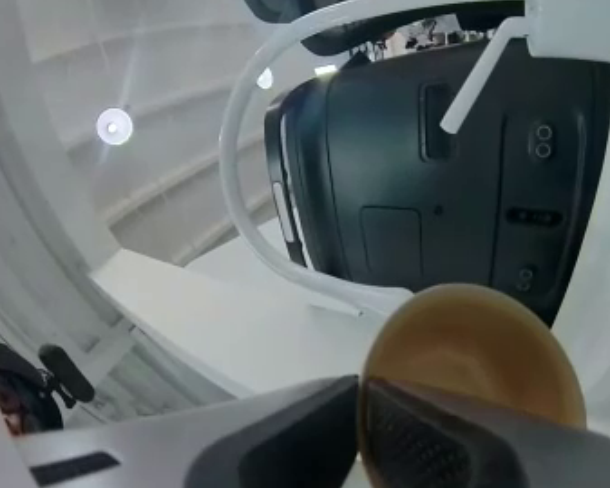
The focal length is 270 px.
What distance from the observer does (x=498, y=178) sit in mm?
336

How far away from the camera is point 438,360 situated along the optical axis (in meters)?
0.12

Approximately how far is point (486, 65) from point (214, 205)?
18.060 ft

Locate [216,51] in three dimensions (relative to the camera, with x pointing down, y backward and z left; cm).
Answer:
(-372.8, -482.2, 189.2)

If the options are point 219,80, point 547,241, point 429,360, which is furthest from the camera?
point 219,80

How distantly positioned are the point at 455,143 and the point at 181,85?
5525 mm

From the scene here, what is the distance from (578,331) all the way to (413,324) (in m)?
0.29

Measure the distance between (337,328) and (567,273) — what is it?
0.46m

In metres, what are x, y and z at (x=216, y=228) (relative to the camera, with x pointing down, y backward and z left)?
(-0.291, -5.302, 1.697)

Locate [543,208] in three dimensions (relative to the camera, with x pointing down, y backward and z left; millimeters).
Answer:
(-56, -306, -349)

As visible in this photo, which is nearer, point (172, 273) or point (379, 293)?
point (379, 293)

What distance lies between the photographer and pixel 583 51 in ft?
0.28

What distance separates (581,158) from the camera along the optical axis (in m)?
0.24

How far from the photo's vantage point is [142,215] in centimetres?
433.9

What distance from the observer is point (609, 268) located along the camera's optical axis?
0.521 feet

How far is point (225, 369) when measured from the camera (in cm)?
56.9

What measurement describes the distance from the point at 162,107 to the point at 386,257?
519.5cm

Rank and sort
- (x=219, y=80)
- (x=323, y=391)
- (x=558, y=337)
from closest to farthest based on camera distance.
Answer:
(x=323, y=391)
(x=558, y=337)
(x=219, y=80)

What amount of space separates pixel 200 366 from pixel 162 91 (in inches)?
202.42

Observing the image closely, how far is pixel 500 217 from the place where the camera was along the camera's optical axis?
0.36m

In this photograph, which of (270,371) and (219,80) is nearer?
(270,371)

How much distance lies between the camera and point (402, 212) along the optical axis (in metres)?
0.47

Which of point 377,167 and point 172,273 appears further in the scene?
point 172,273
